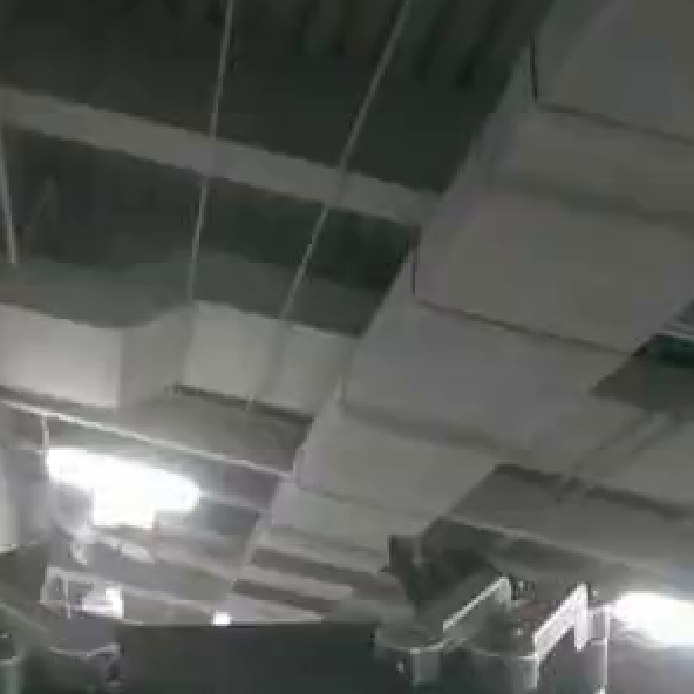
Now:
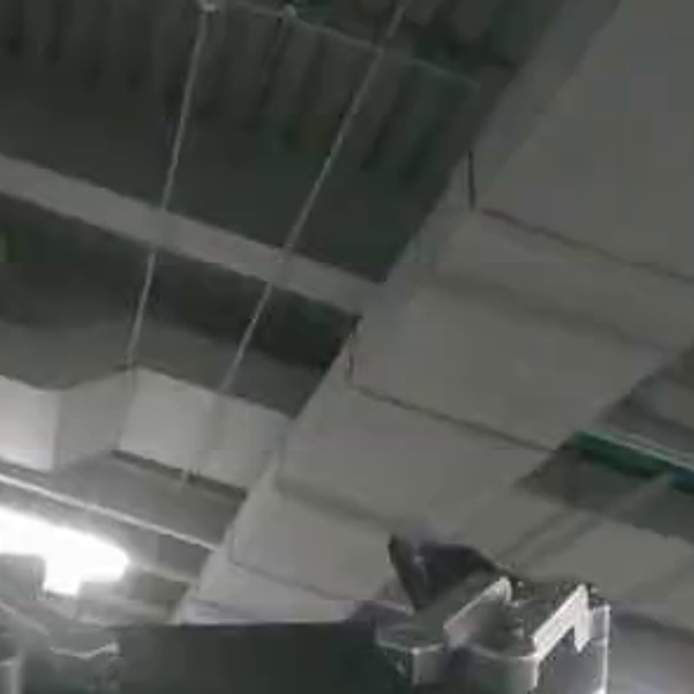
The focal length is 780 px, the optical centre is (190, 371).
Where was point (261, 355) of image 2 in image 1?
[320, 279]
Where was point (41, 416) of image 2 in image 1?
[104, 356]
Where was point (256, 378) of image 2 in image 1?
[316, 303]
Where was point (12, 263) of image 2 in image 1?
[65, 206]
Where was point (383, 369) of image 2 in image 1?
[448, 282]
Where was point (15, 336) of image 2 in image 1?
[74, 278]
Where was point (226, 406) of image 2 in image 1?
[287, 333]
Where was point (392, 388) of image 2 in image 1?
[458, 301]
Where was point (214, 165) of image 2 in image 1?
[261, 86]
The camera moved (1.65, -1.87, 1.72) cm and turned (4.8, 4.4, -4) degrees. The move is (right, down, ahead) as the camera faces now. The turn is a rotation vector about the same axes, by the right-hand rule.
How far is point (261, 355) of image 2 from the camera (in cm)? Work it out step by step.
Same point in image 1: (320, 279)
Lens distortion: small
Corrected for the turn = (320, 279) rotated by (-4.8, -4.4, 4) degrees = (262, 352)
Shift in y = 352 - 355 = -3 px, too small to triangulate
Depth by eye ≈ 512.2 cm
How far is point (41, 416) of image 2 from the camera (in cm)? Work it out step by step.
Same point in image 1: (104, 356)
Lens distortion: small
Corrected for the turn = (104, 356) rotated by (-4.8, -4.4, 4) degrees = (42, 413)
Shift in y = 413 - 416 = -3 px, too small to triangulate
Depth by eye ≈ 511.3 cm
